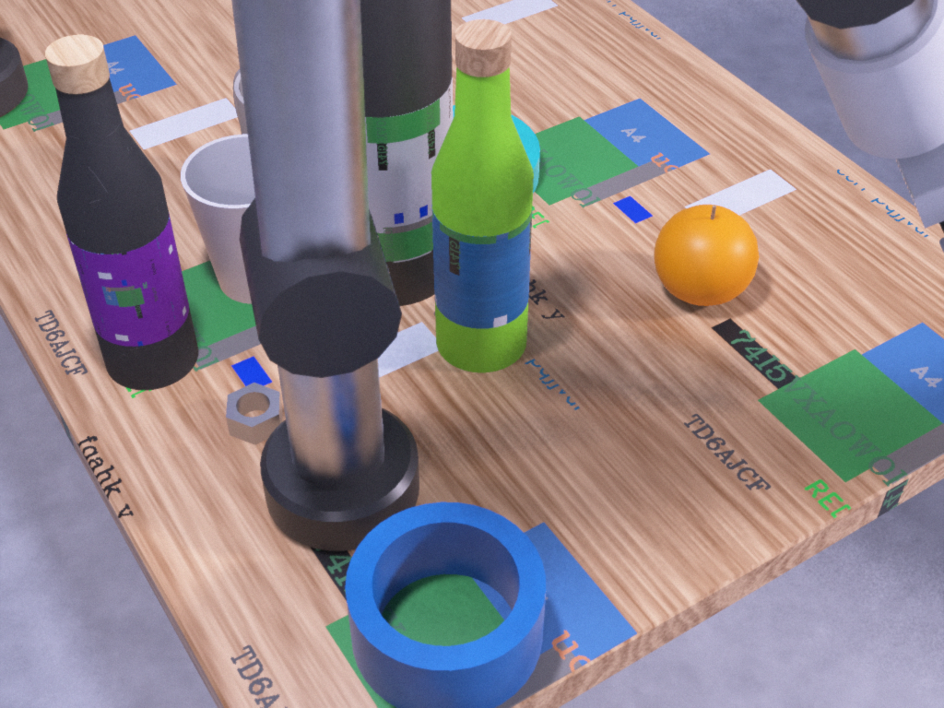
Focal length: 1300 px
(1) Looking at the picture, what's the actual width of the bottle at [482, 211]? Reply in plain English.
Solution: The bottle at [482, 211] measures 2.3 inches across.
